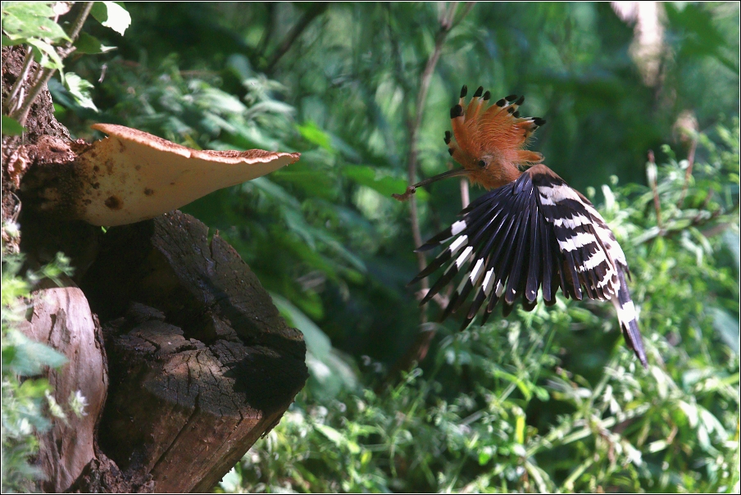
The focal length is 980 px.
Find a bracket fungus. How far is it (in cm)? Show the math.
Pixel: (155, 174)
Endpoints: (58, 191), (297, 158)
Apparent size = √((297 - 58)² + (191 - 158)²) = 241 px
Real size ≈ 20.0 cm
Distance from the camera = focal length × real size / apparent size = 980 × 20.0 / 241 = 81.3 cm
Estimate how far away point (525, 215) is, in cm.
98.5
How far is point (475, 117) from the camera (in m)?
1.040
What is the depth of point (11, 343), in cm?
70.7
